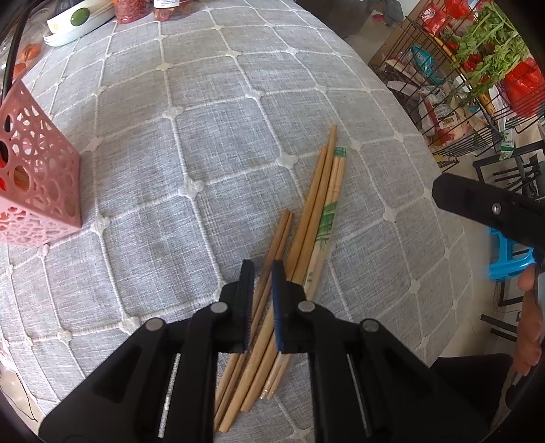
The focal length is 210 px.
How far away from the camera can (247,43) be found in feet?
0.58

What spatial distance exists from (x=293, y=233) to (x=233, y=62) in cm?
17.2

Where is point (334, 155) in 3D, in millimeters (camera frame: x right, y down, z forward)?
(57, -47, 156)

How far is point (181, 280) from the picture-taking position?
117mm

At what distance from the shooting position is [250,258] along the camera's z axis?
12.8cm

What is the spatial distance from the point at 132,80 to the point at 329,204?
211 mm

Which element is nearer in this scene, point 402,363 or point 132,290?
point 402,363

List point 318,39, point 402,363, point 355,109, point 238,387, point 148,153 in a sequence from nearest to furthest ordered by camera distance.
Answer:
point 402,363, point 238,387, point 148,153, point 355,109, point 318,39

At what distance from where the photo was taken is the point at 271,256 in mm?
129

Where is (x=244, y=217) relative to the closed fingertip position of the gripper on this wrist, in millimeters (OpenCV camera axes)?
(-12, -32, 3)

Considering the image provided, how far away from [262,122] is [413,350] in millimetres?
251

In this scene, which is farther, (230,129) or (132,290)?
(230,129)

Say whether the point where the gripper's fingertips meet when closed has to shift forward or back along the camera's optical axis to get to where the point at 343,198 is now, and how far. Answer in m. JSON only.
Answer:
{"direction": "forward", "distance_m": 0.021}

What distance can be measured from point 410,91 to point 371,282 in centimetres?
44.5

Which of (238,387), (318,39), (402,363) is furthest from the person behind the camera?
(318,39)

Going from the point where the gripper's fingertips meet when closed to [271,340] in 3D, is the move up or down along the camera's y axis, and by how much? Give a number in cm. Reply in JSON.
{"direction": "down", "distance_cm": 4.3}

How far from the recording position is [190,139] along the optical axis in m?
0.14

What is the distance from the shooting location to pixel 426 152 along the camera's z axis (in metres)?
0.19

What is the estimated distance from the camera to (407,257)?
0.486 ft

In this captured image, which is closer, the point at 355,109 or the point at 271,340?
the point at 271,340

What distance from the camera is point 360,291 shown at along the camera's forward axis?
0.14 m

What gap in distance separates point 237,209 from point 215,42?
19.4 cm

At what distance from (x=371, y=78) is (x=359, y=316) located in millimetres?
272

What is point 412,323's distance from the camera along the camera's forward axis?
0.439 ft

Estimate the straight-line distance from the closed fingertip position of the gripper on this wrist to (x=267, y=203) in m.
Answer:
0.04

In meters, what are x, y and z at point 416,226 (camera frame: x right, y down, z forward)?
(0.144, 0.011, 0.159)

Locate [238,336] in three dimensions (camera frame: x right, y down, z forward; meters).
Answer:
(-0.009, 0.045, 0.067)
